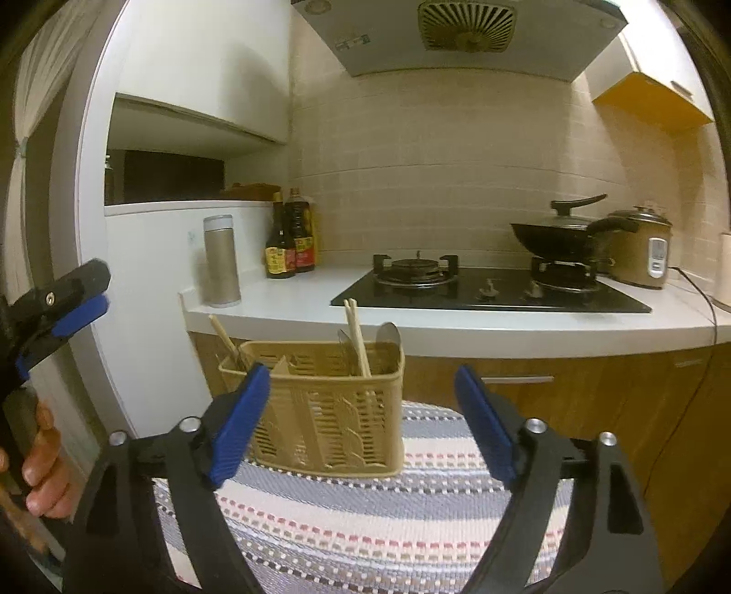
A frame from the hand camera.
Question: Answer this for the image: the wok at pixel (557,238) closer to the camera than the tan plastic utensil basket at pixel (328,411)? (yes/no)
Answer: no

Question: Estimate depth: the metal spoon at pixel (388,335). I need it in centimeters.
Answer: roughly 28.4 centimeters

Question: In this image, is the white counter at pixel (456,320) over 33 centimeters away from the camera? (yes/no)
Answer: yes

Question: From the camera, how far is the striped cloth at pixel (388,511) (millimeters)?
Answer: roughly 224 millimeters

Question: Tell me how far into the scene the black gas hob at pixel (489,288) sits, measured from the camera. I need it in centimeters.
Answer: roughly 53.0 centimeters

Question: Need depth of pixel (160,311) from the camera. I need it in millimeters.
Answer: roughly 490 millimeters

